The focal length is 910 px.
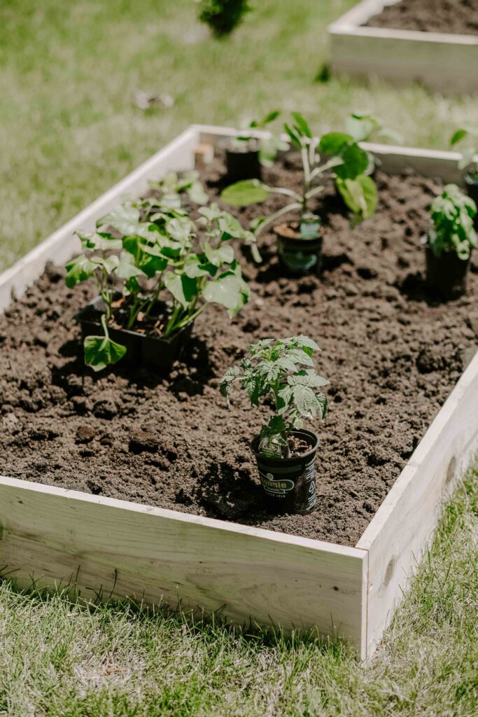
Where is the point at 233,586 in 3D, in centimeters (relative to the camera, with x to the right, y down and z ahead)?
(-2, 69, 276)

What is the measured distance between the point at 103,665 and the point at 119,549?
36 centimetres

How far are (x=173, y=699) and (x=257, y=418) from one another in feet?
4.08

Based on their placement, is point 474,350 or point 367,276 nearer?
point 474,350

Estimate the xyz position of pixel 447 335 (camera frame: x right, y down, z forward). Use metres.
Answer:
(0.92, -0.10, 3.97)

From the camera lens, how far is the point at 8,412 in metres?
3.53

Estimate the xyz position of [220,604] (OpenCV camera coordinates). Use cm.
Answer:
(-6, 76, 281)

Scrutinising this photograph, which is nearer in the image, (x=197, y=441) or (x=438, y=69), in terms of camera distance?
(x=197, y=441)

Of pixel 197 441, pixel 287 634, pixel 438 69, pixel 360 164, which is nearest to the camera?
pixel 287 634

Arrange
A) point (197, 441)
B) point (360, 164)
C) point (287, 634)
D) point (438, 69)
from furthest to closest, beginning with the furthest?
point (438, 69), point (360, 164), point (197, 441), point (287, 634)

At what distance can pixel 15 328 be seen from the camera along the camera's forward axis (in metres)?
4.06

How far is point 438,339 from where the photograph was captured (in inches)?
156

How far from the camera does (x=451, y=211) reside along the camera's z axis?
4137mm

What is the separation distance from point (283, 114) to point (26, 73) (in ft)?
7.38

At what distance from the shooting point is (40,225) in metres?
5.12

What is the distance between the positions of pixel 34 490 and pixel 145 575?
44cm

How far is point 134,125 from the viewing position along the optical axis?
6.50m

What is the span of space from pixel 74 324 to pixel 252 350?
4.88 feet

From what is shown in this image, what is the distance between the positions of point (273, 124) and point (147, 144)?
1.00 meters

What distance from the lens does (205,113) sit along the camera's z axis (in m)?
6.79

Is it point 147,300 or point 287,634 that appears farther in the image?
point 147,300

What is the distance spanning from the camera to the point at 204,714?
8.18 feet

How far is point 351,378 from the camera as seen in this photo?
148 inches
